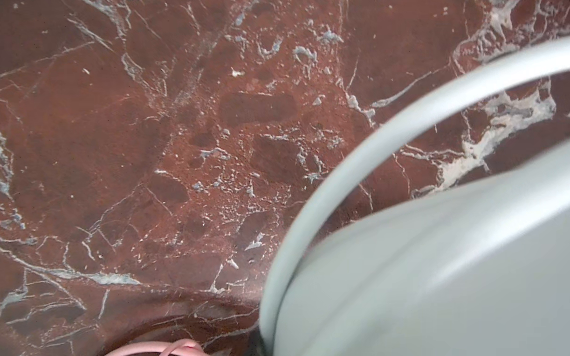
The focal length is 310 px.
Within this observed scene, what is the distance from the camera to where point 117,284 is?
224mm

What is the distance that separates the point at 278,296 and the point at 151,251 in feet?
0.552

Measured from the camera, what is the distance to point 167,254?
224 millimetres

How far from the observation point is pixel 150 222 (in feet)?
0.723

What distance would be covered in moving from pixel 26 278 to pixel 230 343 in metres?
0.153

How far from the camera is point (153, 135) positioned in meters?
0.213

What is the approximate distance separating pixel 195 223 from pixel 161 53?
112mm

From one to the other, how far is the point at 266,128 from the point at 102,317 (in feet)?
0.572

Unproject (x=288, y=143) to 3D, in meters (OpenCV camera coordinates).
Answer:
(0.002, -0.023, 0.220)

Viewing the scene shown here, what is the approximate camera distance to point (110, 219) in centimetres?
21.8

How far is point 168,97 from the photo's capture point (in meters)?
0.211

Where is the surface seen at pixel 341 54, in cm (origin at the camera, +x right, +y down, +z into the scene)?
(3.9, -8.0, 21.5)

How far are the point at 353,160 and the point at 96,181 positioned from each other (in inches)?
8.07

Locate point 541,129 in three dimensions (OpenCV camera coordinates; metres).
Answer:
(0.183, -0.033, 0.231)

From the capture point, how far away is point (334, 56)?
21.5 cm

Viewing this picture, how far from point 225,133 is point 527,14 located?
224 mm

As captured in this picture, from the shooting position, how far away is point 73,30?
0.661 feet

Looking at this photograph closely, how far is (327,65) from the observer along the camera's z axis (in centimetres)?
21.6
